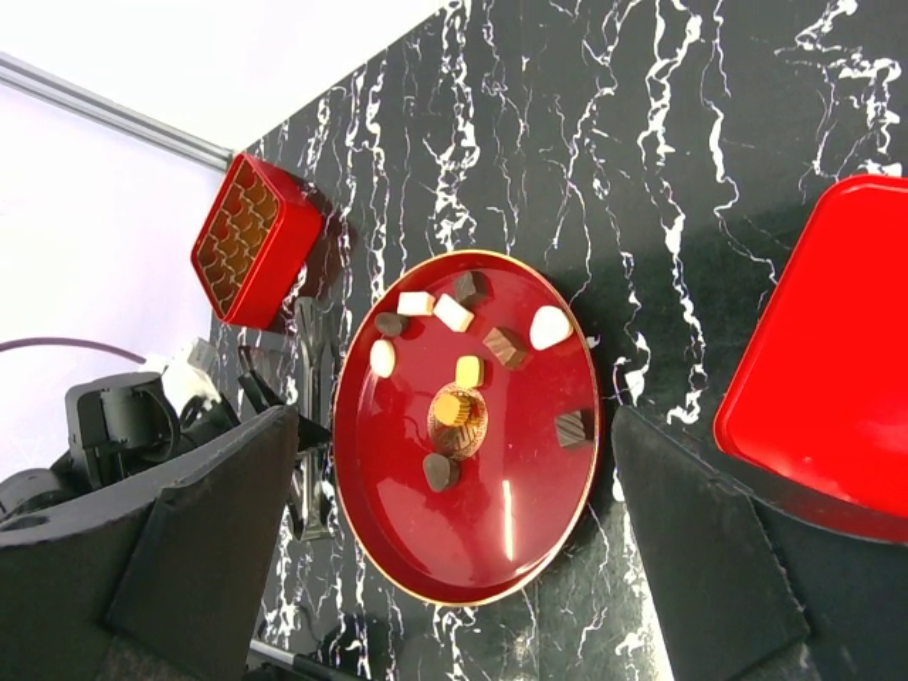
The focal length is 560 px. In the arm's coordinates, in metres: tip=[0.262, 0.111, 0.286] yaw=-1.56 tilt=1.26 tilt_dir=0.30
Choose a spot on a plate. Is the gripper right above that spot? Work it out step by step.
Plate: at (464, 545)
Spot straight below the gripper: (743, 464)
Error right in the image ≈ -0.228 m
Error up in the image ≈ -0.055 m
Image right, in the arm's axes = (cos(yaw), sin(yaw)) = (cos(-1.56), sin(-1.56)) = (0.011, -1.000)
Image up, in the arm's axes = (-sin(yaw), cos(yaw)) = (1.000, 0.011)
Move = error right · image right + error up · image up = -0.228 · (0.011, -1.000) + (-0.055) · (1.000, 0.011) = (-0.058, 0.227) m
Target = tip + move = (0.262, 0.111) + (-0.058, 0.227) = (0.204, 0.338) m
Distance to move = √((-0.058)² + 0.227²) = 0.234 m
Lined up (within 0.02 m)? 0.234 ≥ 0.02, so no
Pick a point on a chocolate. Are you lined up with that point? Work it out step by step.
Chocolate: at (502, 341)
Spot straight below the gripper: (743, 464)
Error right in the image ≈ -0.165 m
Error up in the image ≈ 0.109 m
Image right, in the arm's axes = (cos(yaw), sin(yaw)) = (cos(-1.56), sin(-1.56)) = (0.011, -1.000)
Image up, in the arm's axes = (-sin(yaw), cos(yaw)) = (1.000, 0.011)
Move = error right · image right + error up · image up = -0.165 · (0.011, -1.000) + 0.109 · (1.000, 0.011) = (0.107, 0.166) m
Target = tip + move = (0.262, 0.111) + (0.107, 0.166) = (0.369, 0.277) m
Distance to move = √(0.107² + 0.166²) = 0.197 m
Lined up (within 0.02 m)? 0.197 ≥ 0.02, so no
